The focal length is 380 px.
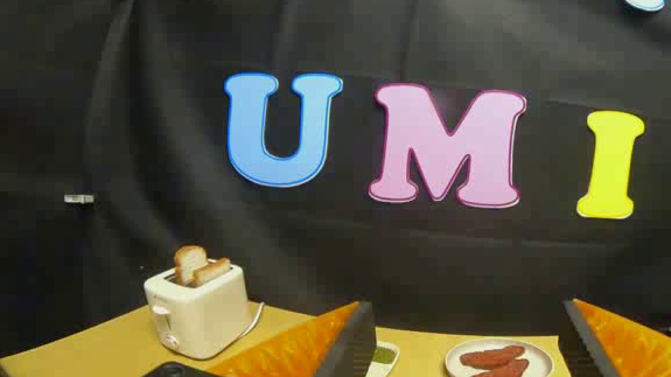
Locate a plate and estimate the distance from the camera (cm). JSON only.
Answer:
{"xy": [500, 367], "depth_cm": 58.9}

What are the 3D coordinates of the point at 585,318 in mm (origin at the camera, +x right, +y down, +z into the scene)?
(83, 57, 108)

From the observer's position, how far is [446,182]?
32.22 inches

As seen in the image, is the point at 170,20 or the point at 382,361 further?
the point at 170,20

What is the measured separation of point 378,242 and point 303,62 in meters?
0.522

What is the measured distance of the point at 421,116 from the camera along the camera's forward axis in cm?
82.2

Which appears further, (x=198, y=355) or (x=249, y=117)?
(x=249, y=117)

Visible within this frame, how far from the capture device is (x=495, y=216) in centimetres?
79.6

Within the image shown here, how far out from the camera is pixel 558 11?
72.1 cm

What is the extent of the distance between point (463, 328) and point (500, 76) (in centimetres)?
69.9

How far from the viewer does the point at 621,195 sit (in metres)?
0.708

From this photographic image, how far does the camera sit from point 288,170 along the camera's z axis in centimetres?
92.3

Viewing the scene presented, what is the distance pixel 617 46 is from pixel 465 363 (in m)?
0.914

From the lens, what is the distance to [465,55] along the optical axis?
79.2 cm

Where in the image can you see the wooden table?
[68, 375]

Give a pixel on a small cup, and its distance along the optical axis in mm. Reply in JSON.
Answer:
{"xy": [382, 361], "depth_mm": 647}

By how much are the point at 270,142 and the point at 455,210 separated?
479mm

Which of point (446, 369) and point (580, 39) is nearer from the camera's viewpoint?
point (446, 369)

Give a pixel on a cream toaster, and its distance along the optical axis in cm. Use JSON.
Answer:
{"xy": [196, 308], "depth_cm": 61.3}

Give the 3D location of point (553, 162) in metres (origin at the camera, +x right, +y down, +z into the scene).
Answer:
(0.483, -0.061, 0.751)

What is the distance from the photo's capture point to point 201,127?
0.992 m
